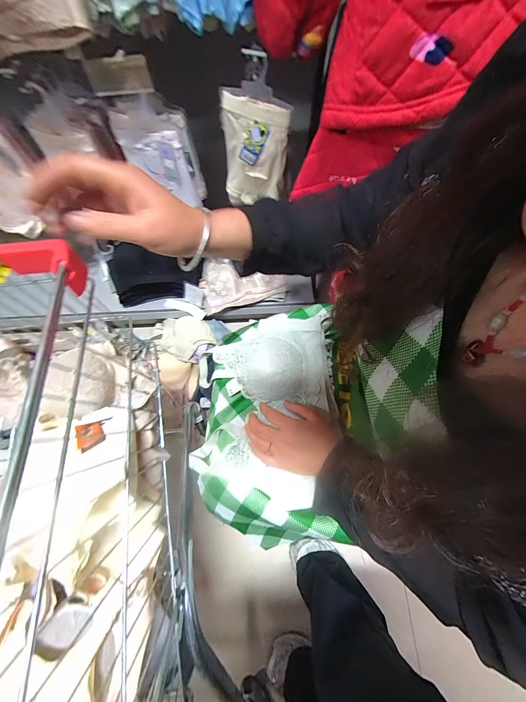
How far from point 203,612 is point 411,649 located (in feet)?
1.87

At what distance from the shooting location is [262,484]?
15.12 inches

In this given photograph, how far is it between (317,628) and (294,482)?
0.33m

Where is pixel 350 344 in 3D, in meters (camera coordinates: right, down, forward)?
(0.153, -0.012, 0.464)

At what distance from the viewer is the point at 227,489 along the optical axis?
1.289 feet

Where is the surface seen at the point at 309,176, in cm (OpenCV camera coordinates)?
(8.2, -30.9, 46.8)

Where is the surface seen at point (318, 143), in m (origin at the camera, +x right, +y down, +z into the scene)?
(0.087, -0.328, 0.418)

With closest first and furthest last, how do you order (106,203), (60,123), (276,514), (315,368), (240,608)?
(106,203)
(276,514)
(315,368)
(60,123)
(240,608)

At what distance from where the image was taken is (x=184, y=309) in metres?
0.93

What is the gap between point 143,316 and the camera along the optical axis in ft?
3.08

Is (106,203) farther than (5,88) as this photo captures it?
No

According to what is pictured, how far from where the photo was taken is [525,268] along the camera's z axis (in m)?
0.17

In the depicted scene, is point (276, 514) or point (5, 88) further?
point (5, 88)

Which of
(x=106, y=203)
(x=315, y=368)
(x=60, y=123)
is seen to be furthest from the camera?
(x=60, y=123)

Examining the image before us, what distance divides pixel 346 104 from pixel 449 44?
0.349 feet

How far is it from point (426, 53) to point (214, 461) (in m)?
0.56

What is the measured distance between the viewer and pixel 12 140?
1.894 ft

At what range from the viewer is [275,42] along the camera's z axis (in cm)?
31.7

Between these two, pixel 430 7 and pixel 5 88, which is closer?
pixel 430 7

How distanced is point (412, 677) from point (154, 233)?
65.4 centimetres

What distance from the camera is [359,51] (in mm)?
296

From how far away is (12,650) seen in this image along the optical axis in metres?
0.30

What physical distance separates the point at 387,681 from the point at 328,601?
6.64 inches
